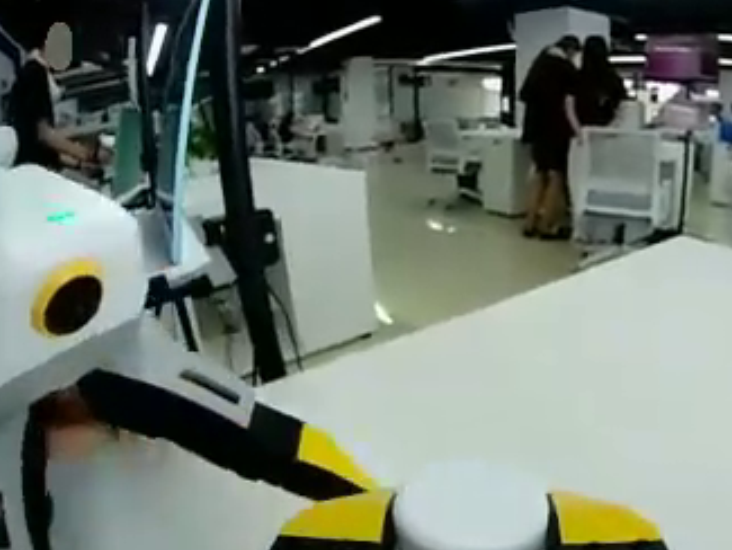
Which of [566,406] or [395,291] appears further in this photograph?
[395,291]

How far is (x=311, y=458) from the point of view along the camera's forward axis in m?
0.180

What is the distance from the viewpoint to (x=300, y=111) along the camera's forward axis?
5.324 meters

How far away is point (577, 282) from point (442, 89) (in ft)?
16.853

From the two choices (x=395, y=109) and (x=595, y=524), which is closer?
(x=595, y=524)

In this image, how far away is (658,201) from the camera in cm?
241.4

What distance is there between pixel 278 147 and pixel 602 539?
218.76 inches

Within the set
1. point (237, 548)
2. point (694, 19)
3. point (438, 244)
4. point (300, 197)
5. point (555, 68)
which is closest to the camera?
point (237, 548)

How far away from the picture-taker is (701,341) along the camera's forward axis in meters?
0.439

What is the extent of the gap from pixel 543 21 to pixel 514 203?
2536mm

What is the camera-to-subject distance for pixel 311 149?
534.6 centimetres

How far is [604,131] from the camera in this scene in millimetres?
2459

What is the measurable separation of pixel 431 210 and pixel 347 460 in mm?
4454

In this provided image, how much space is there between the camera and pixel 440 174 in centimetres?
487.1

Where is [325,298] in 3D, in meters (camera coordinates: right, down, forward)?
(-0.176, 0.101, 2.052)

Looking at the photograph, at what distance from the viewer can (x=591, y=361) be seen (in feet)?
1.442

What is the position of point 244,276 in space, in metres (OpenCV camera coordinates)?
(-0.139, 0.001, 0.532)

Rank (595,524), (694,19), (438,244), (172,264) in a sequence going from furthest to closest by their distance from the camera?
(694,19) > (438,244) > (172,264) > (595,524)

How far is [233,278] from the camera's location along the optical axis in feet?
1.363

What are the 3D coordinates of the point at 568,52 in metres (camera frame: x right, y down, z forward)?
(1.337, -1.573, 2.837)

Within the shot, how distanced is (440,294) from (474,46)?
3916mm

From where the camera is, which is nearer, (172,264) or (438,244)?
(172,264)

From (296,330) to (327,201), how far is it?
560 millimetres
